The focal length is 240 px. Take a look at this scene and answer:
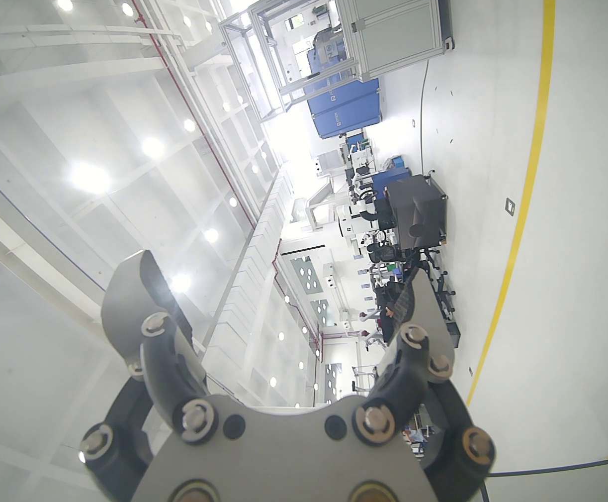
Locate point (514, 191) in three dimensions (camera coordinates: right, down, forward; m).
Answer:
(1.349, -0.380, 1.537)

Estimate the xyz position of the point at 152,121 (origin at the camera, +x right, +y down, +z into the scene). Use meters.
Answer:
(-2.938, -2.518, 4.381)

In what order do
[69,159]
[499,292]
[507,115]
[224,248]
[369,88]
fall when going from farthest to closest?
[224,248], [369,88], [69,159], [499,292], [507,115]

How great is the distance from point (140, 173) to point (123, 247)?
51.19 inches

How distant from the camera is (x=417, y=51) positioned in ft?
6.03

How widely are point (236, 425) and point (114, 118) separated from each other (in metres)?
5.21

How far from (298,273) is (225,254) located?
2.30 m

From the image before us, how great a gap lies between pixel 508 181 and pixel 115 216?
14.699 feet

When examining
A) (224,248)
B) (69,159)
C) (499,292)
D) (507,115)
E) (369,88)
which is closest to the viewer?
(507,115)

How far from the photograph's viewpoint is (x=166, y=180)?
4.33m

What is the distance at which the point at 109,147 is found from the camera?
345.8cm

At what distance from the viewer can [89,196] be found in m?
2.88

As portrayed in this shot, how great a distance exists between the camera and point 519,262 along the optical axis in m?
1.63

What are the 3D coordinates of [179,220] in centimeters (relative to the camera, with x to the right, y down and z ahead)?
(-247.4, -61.5, 456.7)

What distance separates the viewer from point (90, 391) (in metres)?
2.54

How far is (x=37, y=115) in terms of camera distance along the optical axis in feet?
7.96

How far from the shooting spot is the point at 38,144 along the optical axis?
8.070ft

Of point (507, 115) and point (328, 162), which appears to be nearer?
point (507, 115)

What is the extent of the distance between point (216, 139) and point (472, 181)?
550.9cm

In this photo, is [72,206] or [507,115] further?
[72,206]

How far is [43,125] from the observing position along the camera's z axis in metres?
2.49

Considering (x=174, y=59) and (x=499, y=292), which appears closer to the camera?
(x=499, y=292)

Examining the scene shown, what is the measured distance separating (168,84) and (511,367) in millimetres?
7237
